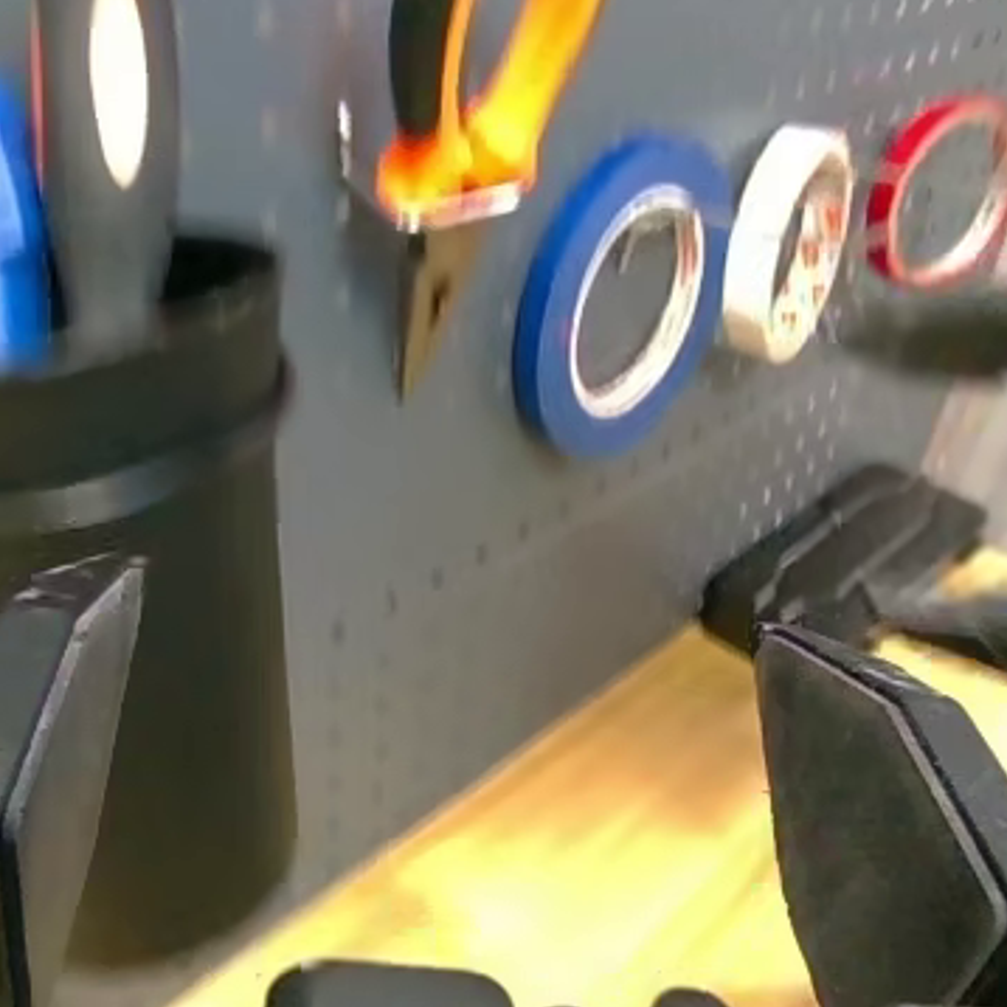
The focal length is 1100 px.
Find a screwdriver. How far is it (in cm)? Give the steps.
Location: (105, 32)
Opposite edges: (37, 123), (177, 118)
Span in pixels = √((177 - 37)² + (123 - 118)²) = 140 px
Actual span ≈ 2.5 cm
Distance from the camera = focal length × actual span / span in pixels = 1100 × 2.5 / 140 = 19.6 cm
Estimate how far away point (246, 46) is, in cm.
25.1
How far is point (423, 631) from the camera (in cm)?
38.5
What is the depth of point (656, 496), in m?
0.46
